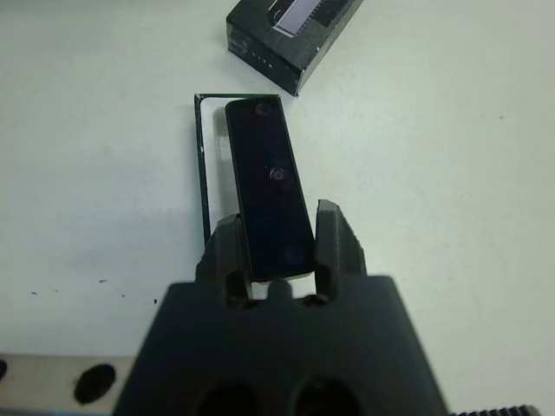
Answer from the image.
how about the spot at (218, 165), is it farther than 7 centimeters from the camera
yes
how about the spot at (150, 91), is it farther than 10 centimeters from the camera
yes
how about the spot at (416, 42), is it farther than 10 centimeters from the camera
yes
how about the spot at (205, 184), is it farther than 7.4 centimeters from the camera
yes
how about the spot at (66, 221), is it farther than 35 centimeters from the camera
no
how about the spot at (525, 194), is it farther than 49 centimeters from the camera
no
